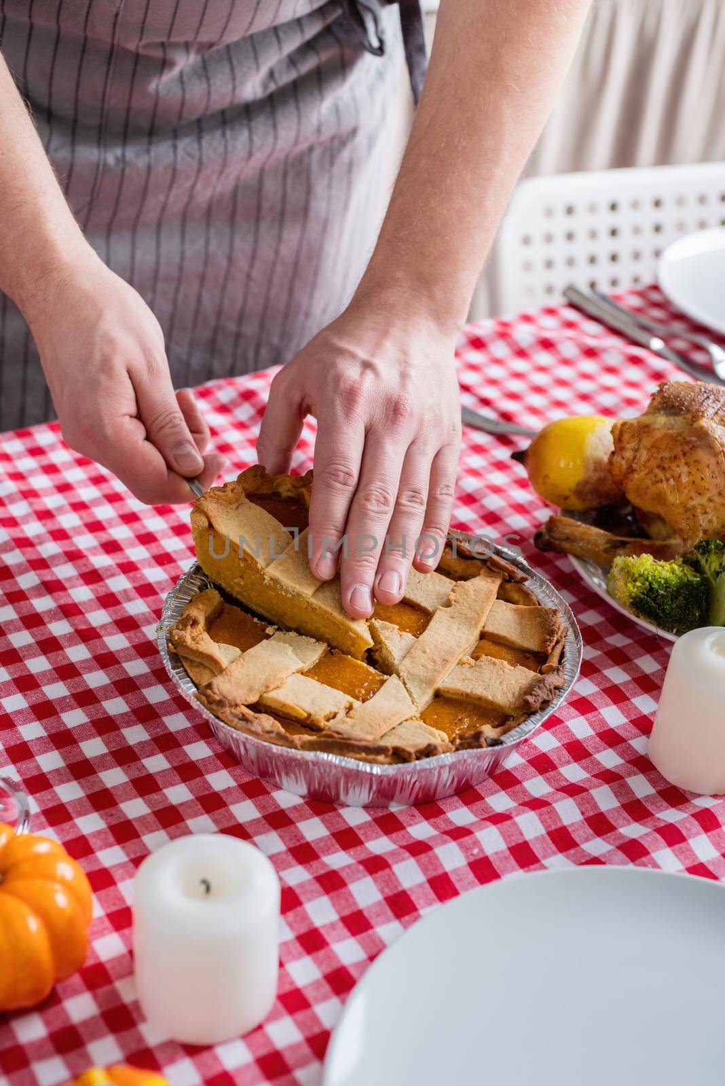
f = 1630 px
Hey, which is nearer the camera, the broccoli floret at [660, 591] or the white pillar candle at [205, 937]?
The white pillar candle.

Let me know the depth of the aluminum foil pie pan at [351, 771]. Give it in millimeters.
850 mm.

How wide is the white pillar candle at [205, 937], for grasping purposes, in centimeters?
6.6 cm.

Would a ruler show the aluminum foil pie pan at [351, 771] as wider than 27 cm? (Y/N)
N.

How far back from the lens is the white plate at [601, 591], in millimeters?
1022 mm.

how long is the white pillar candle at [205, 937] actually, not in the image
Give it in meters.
0.096 m.

